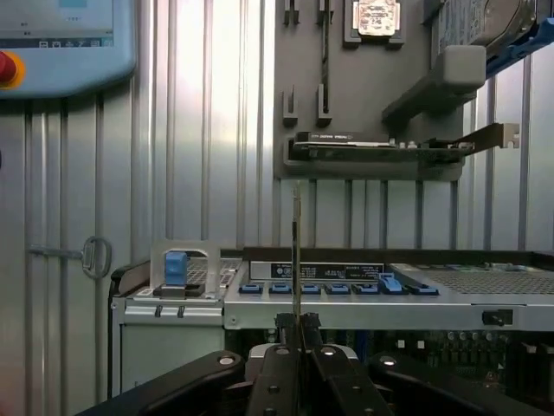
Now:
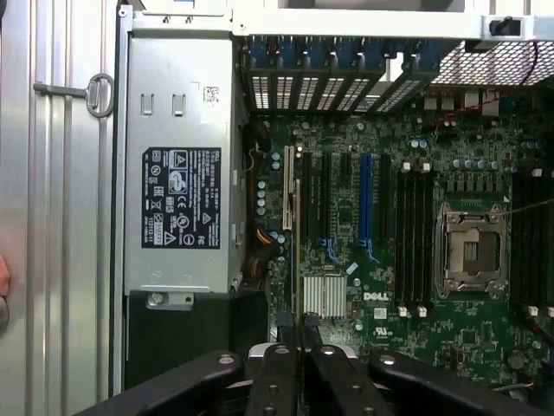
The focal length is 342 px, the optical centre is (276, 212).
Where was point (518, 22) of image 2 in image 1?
[510, 311]
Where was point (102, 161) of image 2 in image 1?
[99, 322]
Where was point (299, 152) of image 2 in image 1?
hidden
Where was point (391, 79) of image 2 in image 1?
hidden
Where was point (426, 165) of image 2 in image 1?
[420, 342]
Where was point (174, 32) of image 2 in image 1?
[165, 323]
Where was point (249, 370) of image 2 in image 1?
on the gripper
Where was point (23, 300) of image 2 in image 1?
out of view
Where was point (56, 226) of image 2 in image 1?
[54, 386]
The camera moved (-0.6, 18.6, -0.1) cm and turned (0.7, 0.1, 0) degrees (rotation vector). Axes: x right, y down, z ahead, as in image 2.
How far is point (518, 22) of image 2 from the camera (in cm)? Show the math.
In image 1: (510, 311)
Lens distortion: small
Without the rotation = (510, 311) rotated by (-0.7, -0.1, 0) degrees = (510, 315)
Disparity in y = 315 - 22 = 293 px
Pixels from centre = 315 - 212 = 103 px
Depth = (focal length * move down - pixels from centre * move ahead) / disparity = (342 * 18.6 - 103 * (-0.1)) / 293 = (6361.2 - (-10.3)) / 293 = 6371.5 / 293 = 21.7 cm
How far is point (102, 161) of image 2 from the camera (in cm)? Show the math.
In image 1: (99, 322)
Lens distortion: small
Without the rotation = (99, 322) rotated by (-0.7, -0.1, 0) degrees = (98, 327)
Disparity in y = 327 - 161 = 166 px
Pixels from centre = 327 - 212 = 115 px
Depth = (focal length * move down - pixels from centre * move ahead) / disparity = (342 * 18.6 - 115 * (-0.1)) / 166 = (6361.2 - (-11.5)) / 166 = 6372.7 / 166 = 38.4 cm
